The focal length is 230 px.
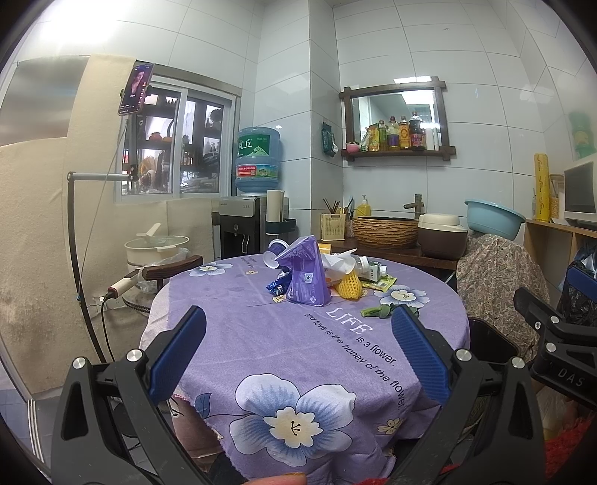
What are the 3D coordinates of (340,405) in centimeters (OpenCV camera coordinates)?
(4.7, 17.9, 20.1)

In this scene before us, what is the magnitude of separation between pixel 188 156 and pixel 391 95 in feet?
4.574

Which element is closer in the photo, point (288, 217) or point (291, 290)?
point (291, 290)

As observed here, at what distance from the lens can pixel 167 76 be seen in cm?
89.0

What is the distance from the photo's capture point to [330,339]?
13.22 inches

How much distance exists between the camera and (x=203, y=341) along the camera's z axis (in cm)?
31.3

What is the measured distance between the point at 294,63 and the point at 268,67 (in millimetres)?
247

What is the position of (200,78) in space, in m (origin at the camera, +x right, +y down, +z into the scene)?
(-0.602, -1.013, 1.058)

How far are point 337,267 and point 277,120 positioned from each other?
119.8 cm

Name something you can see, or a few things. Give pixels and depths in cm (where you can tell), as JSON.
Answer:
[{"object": "bag", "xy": [304, 278], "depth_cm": 47.7}, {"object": "foam net", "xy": [349, 285]}, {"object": "tablecloth", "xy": [284, 347], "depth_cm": 31.6}]

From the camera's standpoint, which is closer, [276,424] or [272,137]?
[276,424]

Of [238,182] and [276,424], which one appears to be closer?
[276,424]

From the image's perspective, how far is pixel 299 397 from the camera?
217mm

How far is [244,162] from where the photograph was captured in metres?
1.195

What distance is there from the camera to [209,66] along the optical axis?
1079mm

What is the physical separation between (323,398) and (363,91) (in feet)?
5.541

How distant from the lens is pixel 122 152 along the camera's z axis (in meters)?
0.852

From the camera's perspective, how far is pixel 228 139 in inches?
53.07
